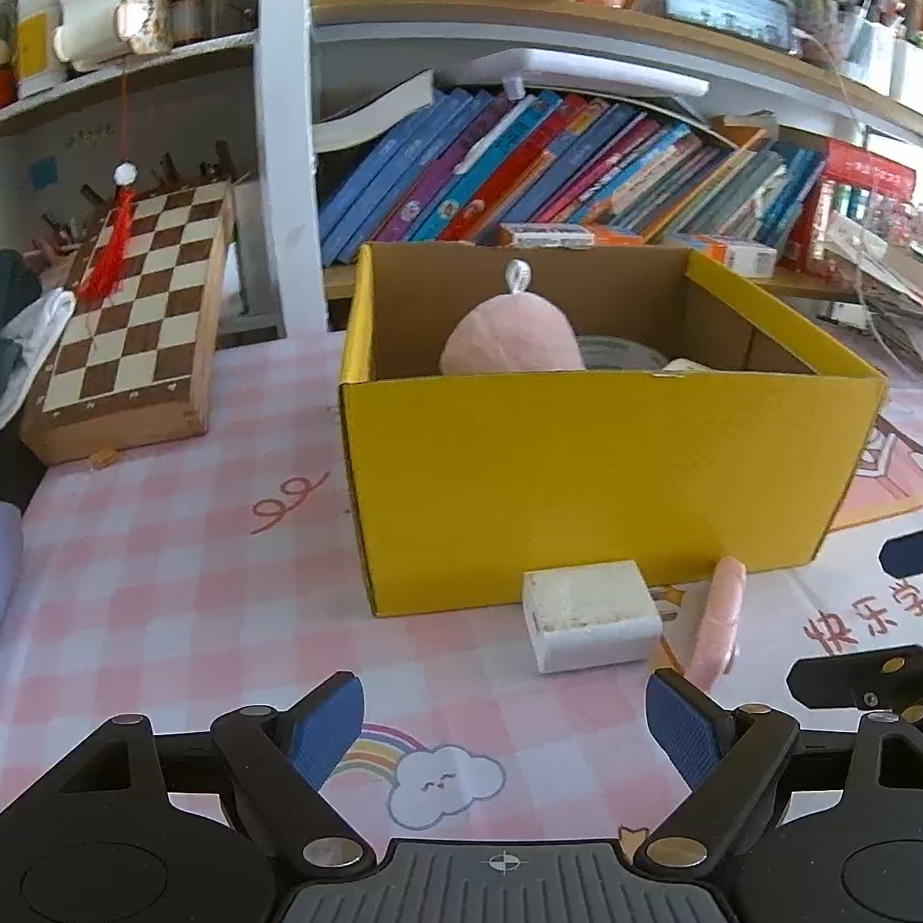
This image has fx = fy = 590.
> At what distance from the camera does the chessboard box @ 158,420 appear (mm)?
The depth is 344 millimetres.
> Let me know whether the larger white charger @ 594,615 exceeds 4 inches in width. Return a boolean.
False
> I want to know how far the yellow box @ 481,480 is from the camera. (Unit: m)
Depth: 0.219 metres.
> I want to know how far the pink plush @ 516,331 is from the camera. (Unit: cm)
About 29.8 centimetres from the camera.
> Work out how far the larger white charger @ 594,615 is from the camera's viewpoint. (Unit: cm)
23.8 centimetres.
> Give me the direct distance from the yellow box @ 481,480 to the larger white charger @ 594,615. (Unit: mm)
About 72 millimetres apart.
